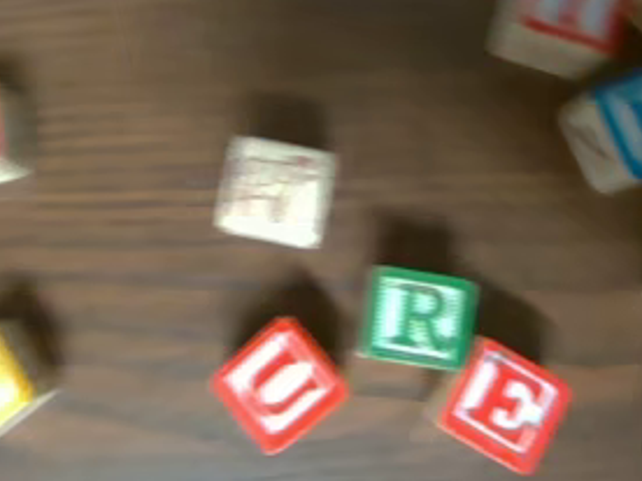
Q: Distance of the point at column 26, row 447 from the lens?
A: The distance between the lens and the point at column 26, row 447 is 25.7 centimetres.
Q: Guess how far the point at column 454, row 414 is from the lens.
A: Along the camera's viewing axis, the point at column 454, row 414 is 23.4 centimetres out.
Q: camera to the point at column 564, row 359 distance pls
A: The point at column 564, row 359 is at a depth of 26.7 centimetres.
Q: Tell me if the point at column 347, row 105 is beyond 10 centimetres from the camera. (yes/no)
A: Yes
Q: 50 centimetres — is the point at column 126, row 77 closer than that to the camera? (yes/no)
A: Yes
